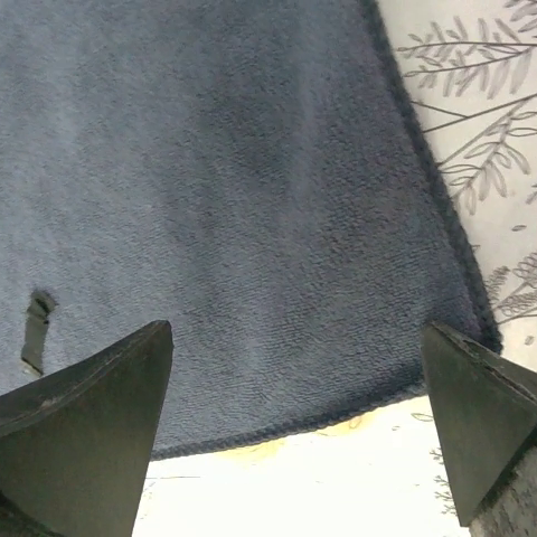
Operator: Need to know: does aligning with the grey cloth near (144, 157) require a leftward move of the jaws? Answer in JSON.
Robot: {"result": true}
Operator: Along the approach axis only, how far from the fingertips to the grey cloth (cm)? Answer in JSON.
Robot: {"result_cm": 5.4}
